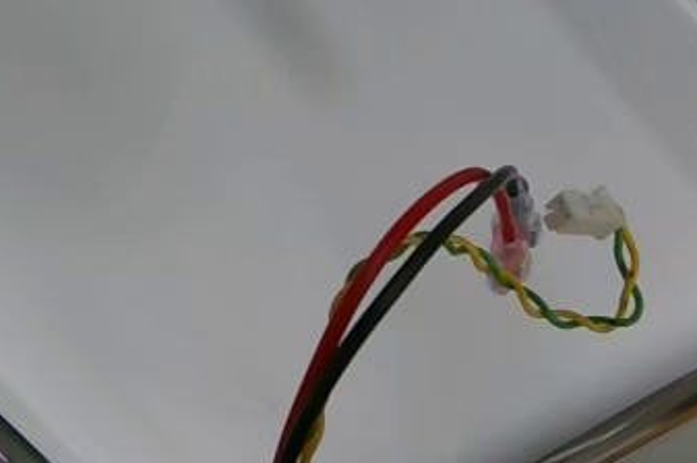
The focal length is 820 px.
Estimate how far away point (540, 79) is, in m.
0.188
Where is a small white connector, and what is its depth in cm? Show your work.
Location: (596, 213)
Opposite edges: (544, 219), (620, 210)
Apparent span = √((620 − 544)² + (219 − 210)²) = 77 px
Actual span ≈ 1.8 cm
Distance from the camera = focal length × actual span ÷ apparent span = 820 × 1.8 ÷ 77 = 19.2 cm
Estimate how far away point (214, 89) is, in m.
0.199
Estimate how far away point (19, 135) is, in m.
0.209
